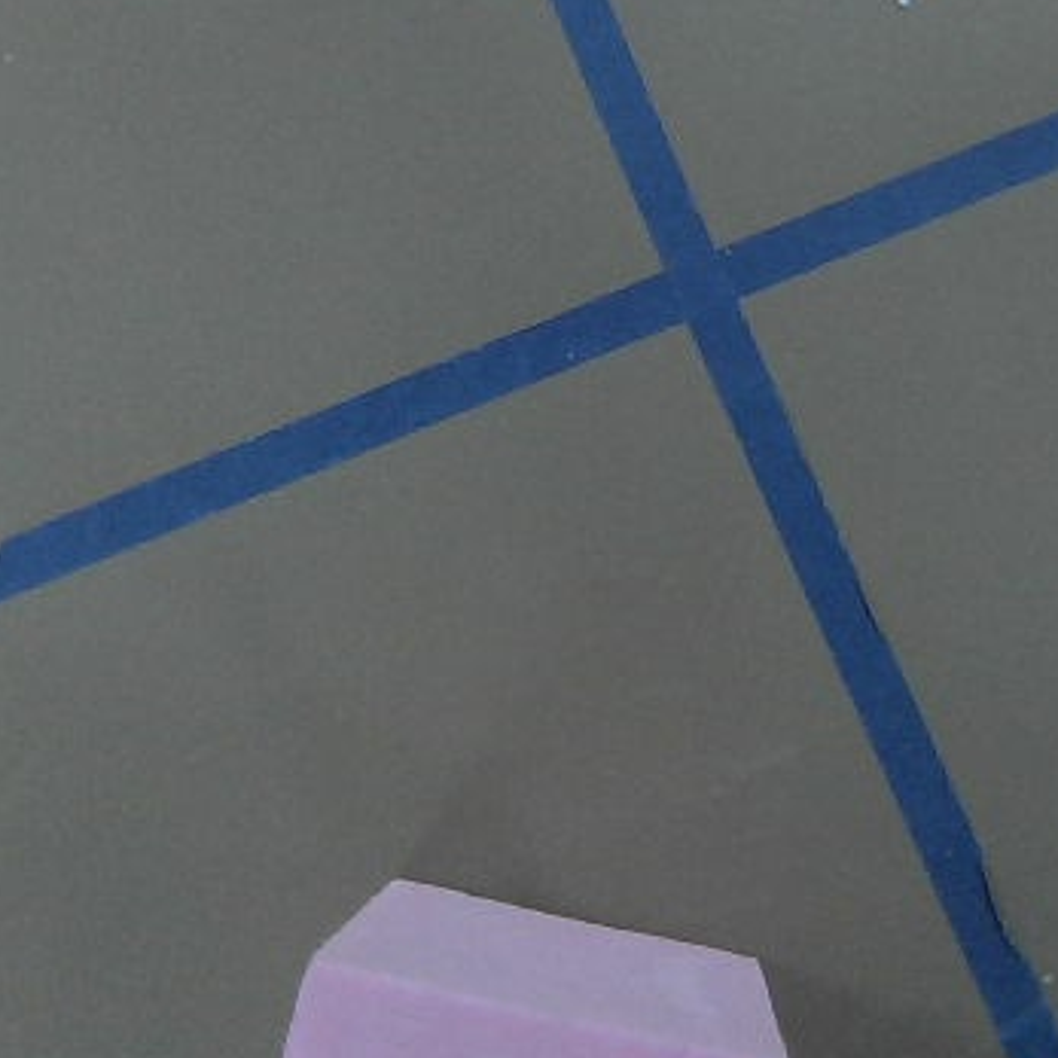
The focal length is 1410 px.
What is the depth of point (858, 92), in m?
0.265
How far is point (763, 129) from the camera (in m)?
0.263
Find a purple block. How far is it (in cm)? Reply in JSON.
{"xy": [458, 1016], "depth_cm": 17.7}
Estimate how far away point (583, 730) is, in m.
0.248
